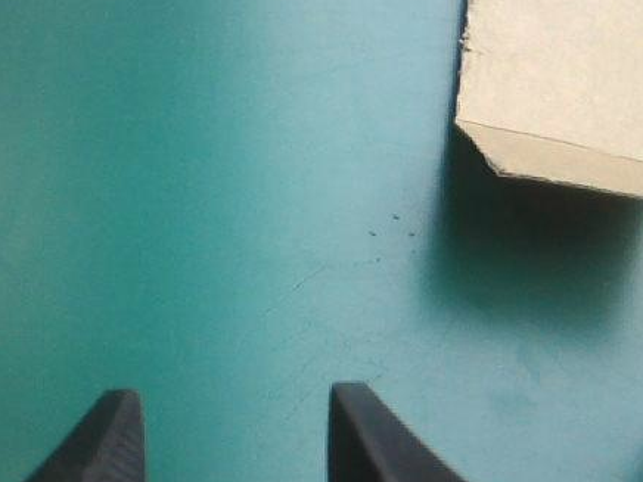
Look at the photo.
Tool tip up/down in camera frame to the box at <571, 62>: up
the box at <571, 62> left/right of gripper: right
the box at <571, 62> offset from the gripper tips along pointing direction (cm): 24.7
